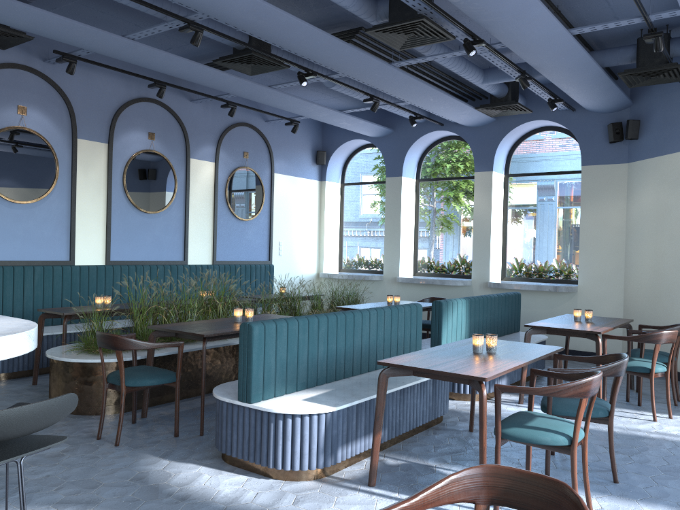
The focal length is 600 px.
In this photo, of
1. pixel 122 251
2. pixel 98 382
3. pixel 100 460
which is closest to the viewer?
pixel 100 460

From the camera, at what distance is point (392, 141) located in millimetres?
10244

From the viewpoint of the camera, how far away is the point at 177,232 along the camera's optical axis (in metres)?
8.52

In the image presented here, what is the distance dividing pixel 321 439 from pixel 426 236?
707 centimetres

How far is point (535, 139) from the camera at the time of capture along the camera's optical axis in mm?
9309

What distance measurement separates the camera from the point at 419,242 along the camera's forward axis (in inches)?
412

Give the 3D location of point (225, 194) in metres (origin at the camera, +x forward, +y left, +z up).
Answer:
(9.22, 1.75, 0.92)

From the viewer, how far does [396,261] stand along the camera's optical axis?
1018 cm

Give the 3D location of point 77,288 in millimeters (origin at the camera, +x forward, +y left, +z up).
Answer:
(7230, 3153, -404)

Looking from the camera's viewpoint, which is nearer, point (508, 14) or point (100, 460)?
point (100, 460)

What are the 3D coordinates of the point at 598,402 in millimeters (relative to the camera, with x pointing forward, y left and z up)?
(3904, -1671, -953)

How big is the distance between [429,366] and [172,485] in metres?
1.67

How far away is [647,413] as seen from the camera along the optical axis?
5.51 meters

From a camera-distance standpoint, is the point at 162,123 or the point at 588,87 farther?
the point at 162,123

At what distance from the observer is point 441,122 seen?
9704 millimetres

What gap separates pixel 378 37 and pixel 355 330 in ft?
9.07

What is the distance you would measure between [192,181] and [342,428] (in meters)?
5.75

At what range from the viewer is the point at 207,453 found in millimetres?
4132

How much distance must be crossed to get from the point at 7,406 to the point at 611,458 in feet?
15.7

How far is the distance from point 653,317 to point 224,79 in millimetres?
6020

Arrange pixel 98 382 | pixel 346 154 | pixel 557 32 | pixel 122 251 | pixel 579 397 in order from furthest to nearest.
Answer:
pixel 346 154, pixel 122 251, pixel 557 32, pixel 98 382, pixel 579 397

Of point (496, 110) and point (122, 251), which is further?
point (496, 110)

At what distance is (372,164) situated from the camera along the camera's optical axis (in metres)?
11.1
